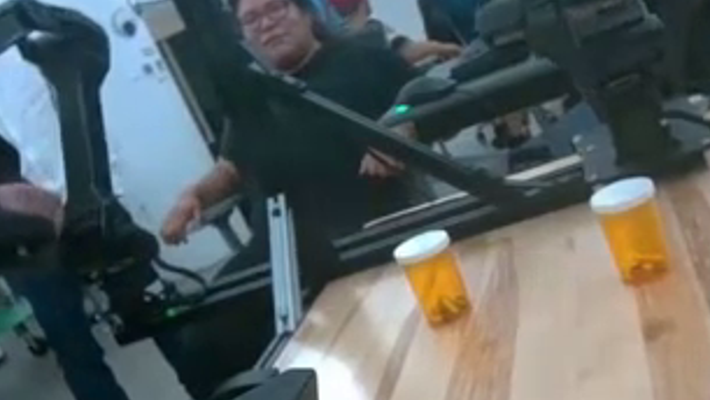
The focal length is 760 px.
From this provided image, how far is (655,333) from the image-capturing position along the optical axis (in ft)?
1.470

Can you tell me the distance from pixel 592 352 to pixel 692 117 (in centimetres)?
33.7

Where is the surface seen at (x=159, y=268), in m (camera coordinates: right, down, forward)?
(-0.231, 0.084, 0.938)

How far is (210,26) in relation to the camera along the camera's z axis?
0.776 m

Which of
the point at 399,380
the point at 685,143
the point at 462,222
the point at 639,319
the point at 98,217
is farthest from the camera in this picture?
the point at 98,217

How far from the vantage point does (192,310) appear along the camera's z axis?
2.948 feet

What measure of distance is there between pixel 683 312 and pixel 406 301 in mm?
273

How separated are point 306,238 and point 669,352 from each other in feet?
1.490

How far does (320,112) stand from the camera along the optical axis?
31.28 inches

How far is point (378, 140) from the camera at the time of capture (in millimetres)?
766

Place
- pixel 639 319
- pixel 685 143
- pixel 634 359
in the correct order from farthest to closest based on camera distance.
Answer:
pixel 685 143, pixel 639 319, pixel 634 359

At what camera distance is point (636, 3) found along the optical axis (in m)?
0.511

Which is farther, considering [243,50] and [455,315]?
[243,50]

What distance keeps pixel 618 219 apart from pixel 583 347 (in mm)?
105

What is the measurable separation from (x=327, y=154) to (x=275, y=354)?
226 millimetres

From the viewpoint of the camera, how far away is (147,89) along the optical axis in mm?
3686

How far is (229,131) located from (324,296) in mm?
192

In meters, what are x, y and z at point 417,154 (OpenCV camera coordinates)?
(0.064, -0.044, 0.762)

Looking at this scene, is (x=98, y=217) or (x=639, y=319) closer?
(x=639, y=319)

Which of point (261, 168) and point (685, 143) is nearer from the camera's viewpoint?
point (685, 143)

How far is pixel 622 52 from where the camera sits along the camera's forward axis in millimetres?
524

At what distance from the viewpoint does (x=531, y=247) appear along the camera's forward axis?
66.9 centimetres

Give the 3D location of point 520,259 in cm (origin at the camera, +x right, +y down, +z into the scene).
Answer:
(14.5, 5.2, 65.0)
